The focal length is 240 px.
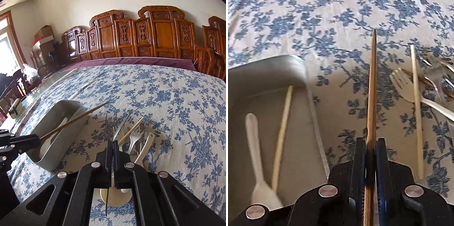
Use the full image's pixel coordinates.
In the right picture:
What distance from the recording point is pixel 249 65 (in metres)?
0.256

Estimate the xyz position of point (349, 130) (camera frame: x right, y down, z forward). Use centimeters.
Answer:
(1.0, 2.0, 26.0)

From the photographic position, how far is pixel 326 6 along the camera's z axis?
0.409m

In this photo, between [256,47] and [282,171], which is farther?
[256,47]

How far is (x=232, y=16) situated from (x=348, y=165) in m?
0.447

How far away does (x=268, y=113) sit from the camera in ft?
0.912

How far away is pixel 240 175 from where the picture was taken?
0.236 meters

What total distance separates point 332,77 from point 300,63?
6.4 centimetres

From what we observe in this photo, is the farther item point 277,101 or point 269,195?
point 277,101

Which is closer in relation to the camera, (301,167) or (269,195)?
(269,195)

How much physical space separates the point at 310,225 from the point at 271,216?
0.056ft

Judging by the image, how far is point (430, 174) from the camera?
0.222 meters

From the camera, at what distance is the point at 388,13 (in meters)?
0.382

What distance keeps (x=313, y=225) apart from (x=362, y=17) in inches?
14.70

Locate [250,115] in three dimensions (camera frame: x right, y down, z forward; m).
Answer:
(-0.109, 0.005, 0.269)

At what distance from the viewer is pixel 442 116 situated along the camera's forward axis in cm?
25.8

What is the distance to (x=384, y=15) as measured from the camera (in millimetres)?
379

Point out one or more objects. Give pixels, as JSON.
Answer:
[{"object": "brown wooden chopstick", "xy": [371, 102]}]
